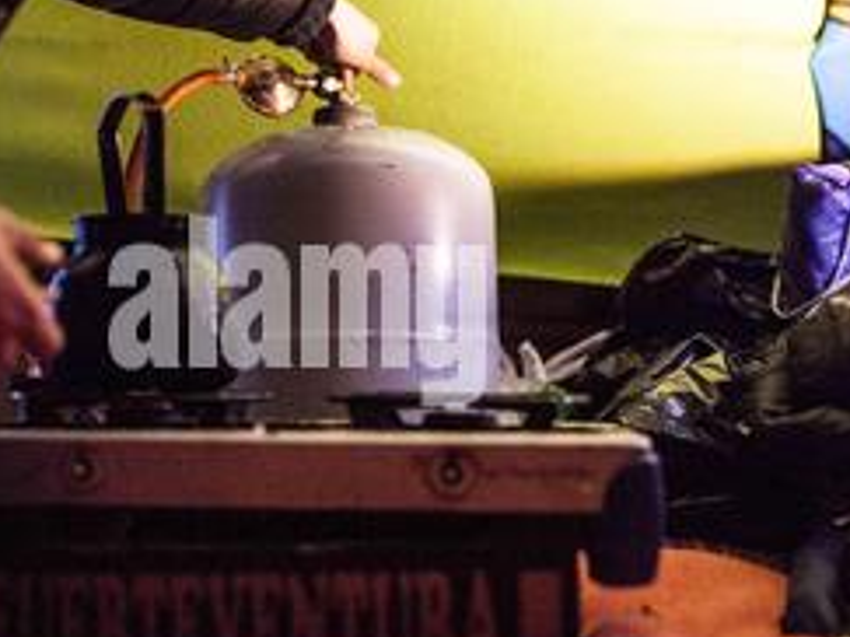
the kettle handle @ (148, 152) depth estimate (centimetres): 194.6
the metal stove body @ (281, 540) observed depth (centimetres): 171.0
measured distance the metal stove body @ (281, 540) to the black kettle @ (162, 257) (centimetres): 30.0
